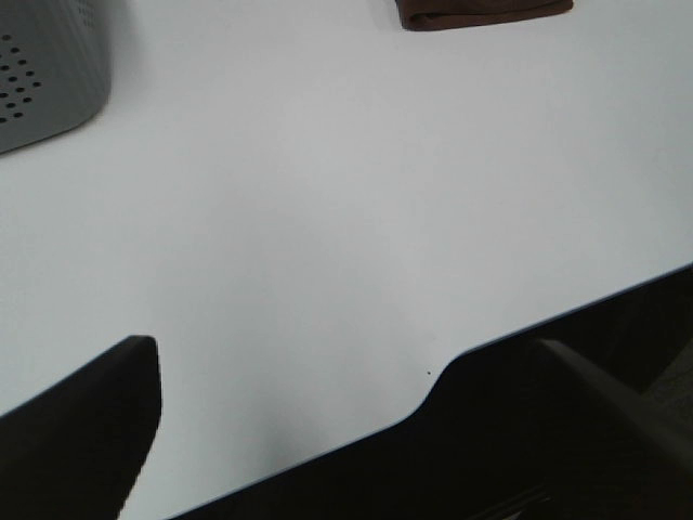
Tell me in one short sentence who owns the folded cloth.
I can't tell from the photo who owns the cloth.
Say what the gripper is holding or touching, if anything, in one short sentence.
The gripper isn't holding anything.
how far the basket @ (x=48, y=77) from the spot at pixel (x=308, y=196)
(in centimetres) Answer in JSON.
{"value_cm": 18.6}
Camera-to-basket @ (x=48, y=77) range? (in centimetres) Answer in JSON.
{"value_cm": 35.0}
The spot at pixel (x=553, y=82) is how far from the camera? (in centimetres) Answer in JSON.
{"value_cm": 45.6}
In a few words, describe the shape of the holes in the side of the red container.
The container is grey, with small round holes.
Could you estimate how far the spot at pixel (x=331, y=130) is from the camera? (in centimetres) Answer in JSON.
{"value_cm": 42.1}
